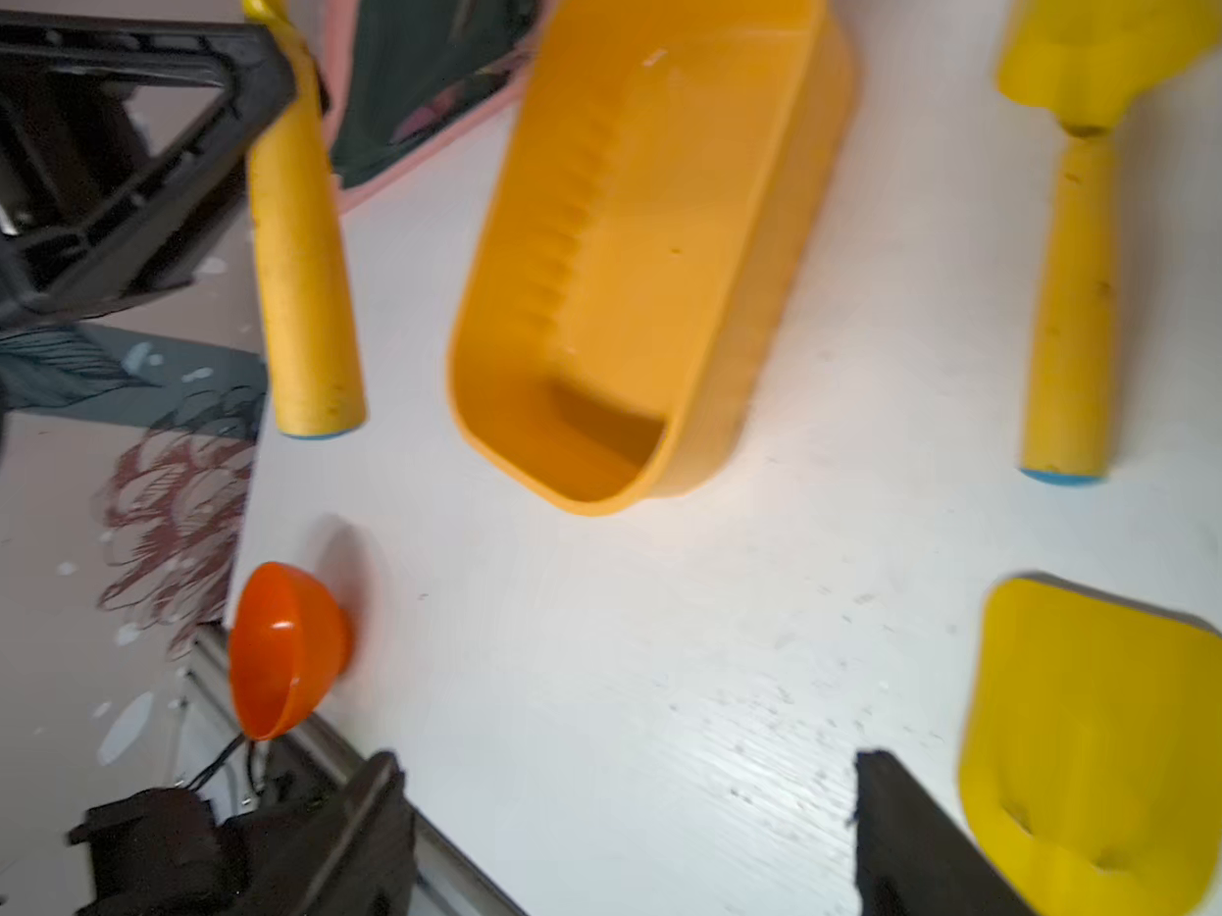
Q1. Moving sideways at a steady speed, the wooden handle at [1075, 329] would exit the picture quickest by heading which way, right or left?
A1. Right.

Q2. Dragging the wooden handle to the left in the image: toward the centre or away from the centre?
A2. Toward the centre.

